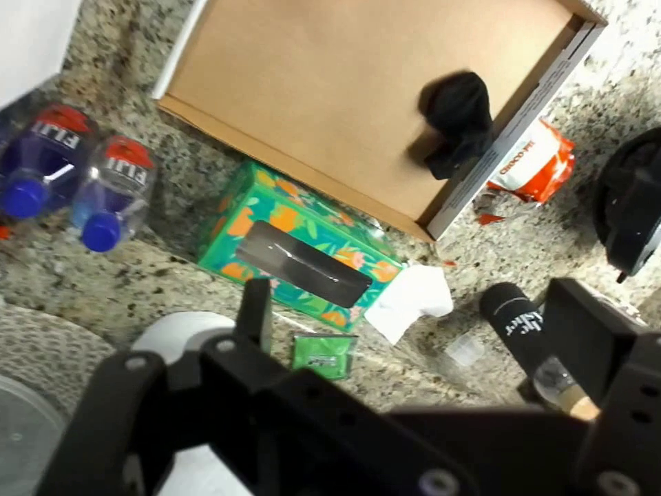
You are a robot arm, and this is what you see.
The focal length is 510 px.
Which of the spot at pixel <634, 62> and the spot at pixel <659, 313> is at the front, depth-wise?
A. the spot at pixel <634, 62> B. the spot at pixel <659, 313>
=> A
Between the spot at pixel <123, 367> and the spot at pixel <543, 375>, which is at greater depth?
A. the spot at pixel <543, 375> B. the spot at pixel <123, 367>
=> A
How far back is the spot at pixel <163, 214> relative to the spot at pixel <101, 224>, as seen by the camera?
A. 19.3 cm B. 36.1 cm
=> A
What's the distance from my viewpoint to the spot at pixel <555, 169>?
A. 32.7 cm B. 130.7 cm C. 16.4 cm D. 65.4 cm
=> D
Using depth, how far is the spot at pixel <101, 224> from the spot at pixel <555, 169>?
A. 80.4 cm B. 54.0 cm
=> B
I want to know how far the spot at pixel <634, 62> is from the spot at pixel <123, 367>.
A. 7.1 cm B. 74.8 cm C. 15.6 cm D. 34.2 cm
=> B
